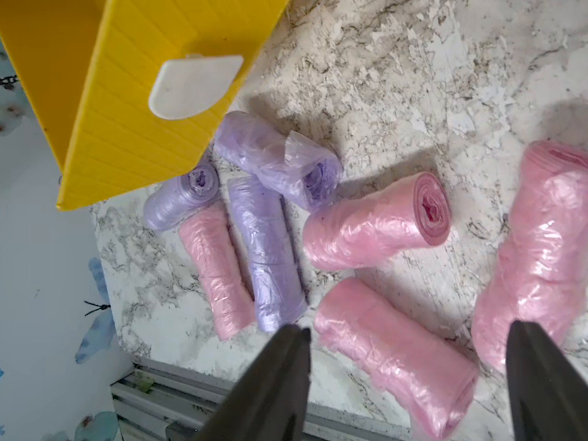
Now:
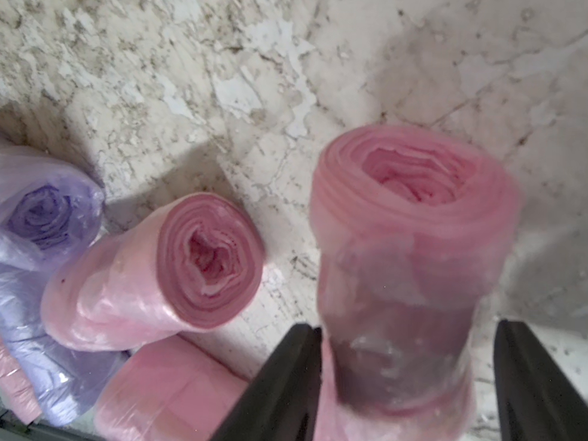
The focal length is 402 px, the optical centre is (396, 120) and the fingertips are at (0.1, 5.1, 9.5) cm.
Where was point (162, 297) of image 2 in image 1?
[413, 218]
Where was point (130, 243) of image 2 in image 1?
[391, 192]
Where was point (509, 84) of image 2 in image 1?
out of view
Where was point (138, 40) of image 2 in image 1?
[405, 87]
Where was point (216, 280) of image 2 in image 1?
[432, 221]
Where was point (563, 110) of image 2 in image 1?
out of view
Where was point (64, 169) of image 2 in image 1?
[332, 154]
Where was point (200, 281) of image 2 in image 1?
[426, 218]
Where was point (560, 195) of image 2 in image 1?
out of view
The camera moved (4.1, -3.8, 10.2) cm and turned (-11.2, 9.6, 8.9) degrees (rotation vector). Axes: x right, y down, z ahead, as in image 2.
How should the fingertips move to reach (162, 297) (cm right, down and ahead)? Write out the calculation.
Match in image 1: (413, 218)
Lens distortion: small
Without the rotation = (413, 218) rotated by (11.2, -9.6, -8.9) degrees = (355, 139)
Shift in x = 355 − 162 = 193 px
Pixels from centre = 355 − 396 = -41 px
Depth = (focal length × move right − pixels from centre × move ahead) ÷ shift = (402 × 4.1 − (-41) × 10.2) ÷ 193 = (1648.2 − (-418.2)) ÷ 193 = 2066.4 ÷ 193 = 10.7 cm
Right of the camera ≈ -6.3 cm
Down from the camera ≈ 4.4 cm
From the fingertips = (right, down, depth) − fingertips = (-6.3, 4.4, 10.7) − (0.1, 5.1, 9.5) = (-6.4, -0.7, 1.2) cm
If I closed now, would that point be between the fingertips? no
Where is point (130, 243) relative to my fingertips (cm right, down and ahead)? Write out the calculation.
Match in image 1: (391, 192)
Lens distortion: small
Without the rotation = (391, 192) rotated by (11.2, -9.6, -8.9) degrees = (329, 118)
Shift in x = 329 − 130 = 199 px
Pixels from centre = 329 − 396 = -67 px
Depth = (focal length × move right − pixels from centre × move ahead) ÷ shift = (402 × 4.1 − (-67) × 10.2) ÷ 199 = (1648.2 − (-683.4)) ÷ 199 = 2331.6 ÷ 199 = 11.7 cm
Right of the camera ≈ -7.8 cm
Down from the camera ≈ 3.3 cm
From the fingertips = (right, down, depth) − fingertips = (-7.8, 3.3, 11.7) − (0.1, 5.1, 9.5) = (-7.9, -1.8, 2.2) cm
If I closed now, would that point be between the fingertips? no
